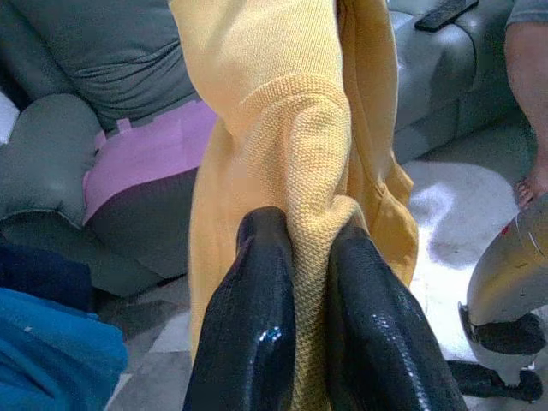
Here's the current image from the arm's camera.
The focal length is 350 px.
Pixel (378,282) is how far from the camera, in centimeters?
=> 6.3 cm
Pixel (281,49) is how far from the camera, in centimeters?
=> 11.3 cm
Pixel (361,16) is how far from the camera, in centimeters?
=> 16.7 cm
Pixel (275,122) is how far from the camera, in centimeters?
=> 10.0 cm
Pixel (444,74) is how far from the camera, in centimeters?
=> 91.6 cm
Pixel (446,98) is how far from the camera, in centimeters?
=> 97.8 cm
